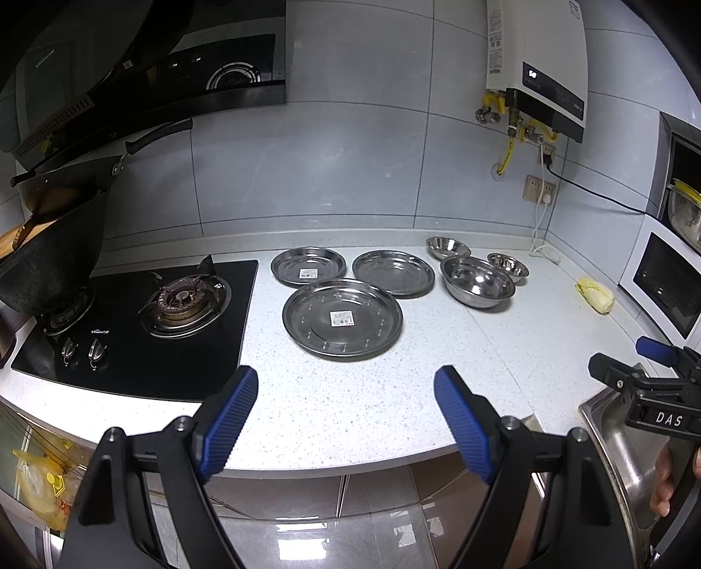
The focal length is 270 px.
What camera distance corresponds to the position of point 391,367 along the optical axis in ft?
1.273

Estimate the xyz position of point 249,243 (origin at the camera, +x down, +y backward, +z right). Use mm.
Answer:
(-130, -662, -250)

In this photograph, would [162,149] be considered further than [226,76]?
Yes

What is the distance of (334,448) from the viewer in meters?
0.278

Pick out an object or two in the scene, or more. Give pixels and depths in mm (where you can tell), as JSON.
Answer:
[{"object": "label", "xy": [342, 319], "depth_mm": 473}, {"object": "dark wok", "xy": [48, 263]}, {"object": "black gas hob", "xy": [139, 324], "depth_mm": 408}]

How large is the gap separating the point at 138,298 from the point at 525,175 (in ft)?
3.707

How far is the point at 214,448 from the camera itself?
66 mm

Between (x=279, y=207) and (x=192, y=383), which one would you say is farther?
(x=279, y=207)

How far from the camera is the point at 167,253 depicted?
623 mm

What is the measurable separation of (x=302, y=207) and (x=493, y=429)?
0.654m

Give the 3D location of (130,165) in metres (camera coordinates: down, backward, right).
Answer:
(-0.337, -0.477, -0.568)

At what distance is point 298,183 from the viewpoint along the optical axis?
0.609 meters

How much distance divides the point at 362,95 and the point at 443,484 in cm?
103.6

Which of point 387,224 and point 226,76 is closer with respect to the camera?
point 226,76

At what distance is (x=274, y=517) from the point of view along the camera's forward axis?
2.294 feet

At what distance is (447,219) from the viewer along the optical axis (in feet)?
2.381

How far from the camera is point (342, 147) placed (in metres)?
0.574

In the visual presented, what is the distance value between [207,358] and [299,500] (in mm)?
791
